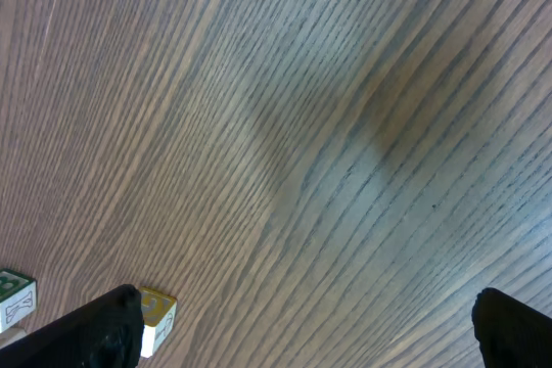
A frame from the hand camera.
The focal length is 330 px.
Query: In order to align with the block at [13, 285], should the arm translate left or right?
Result: Left
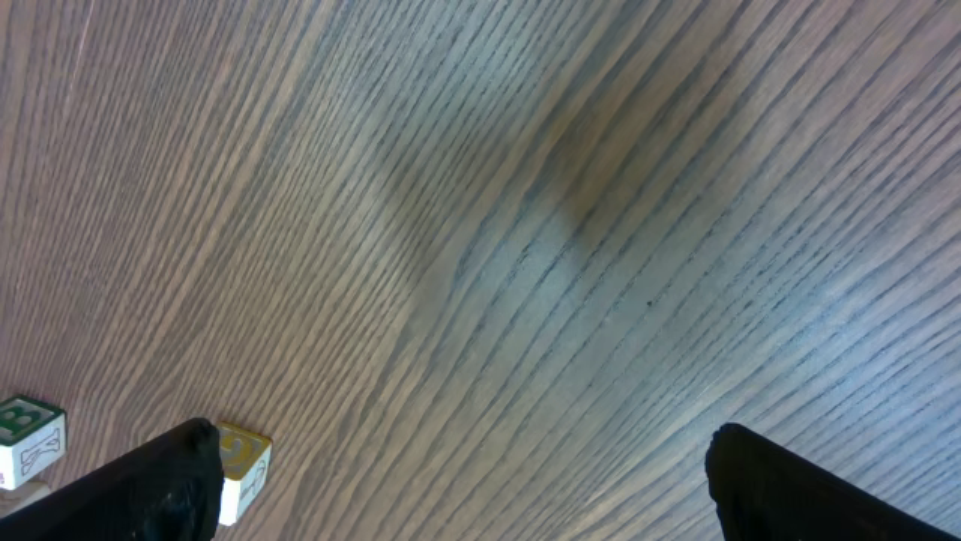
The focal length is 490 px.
Query: In order to align with the block at [32, 420], should the arm translate left or right?
Result: Left
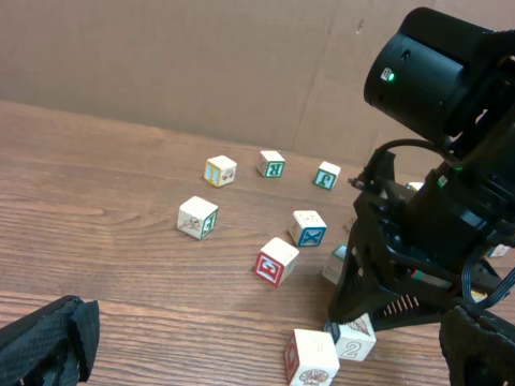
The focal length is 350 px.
Query: In order to align with the pale wooden cube at [221, 166], should the arm translate left or right?
Result: Left
